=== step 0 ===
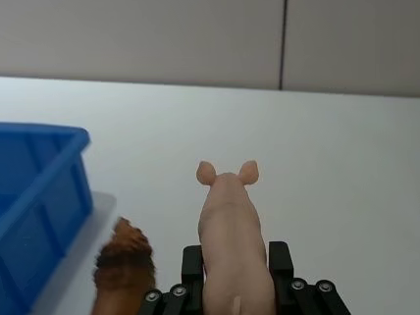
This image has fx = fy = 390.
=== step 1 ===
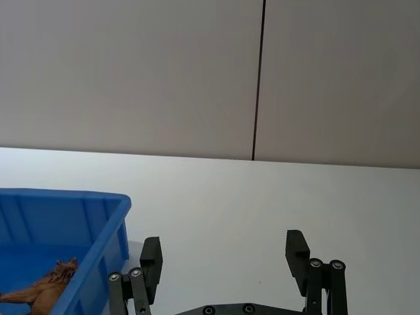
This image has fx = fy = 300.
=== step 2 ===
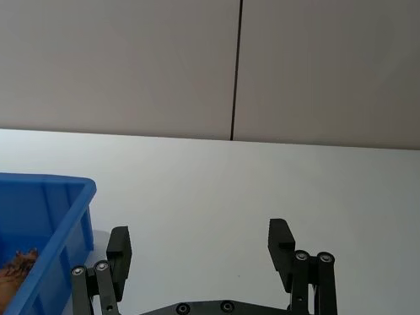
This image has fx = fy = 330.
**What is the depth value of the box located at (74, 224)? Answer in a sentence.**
Relative to the camera, the box located at (74, 224) sits at a depth of 26.6 centimetres.

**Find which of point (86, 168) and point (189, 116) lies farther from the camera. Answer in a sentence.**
Comparing point (189, 116) and point (86, 168), the more distant object is point (189, 116).

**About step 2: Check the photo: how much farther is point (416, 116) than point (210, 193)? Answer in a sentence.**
The extra depth of point (416, 116) over point (210, 193) is 10.0 centimetres.

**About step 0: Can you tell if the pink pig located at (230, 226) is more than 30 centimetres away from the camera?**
No

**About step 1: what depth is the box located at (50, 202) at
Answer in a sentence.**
Relative to the camera, the box located at (50, 202) sits at a depth of 32.1 centimetres.

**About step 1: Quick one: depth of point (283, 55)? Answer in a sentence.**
Relative to the camera, point (283, 55) sits at a depth of 48.4 centimetres.

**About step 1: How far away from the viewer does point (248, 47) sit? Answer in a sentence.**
Point (248, 47) is at a depth of 48.5 centimetres.

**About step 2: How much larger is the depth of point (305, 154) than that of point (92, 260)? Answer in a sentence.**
The depth gap between point (92, 260) and the farther point (305, 154) is 21.5 centimetres.

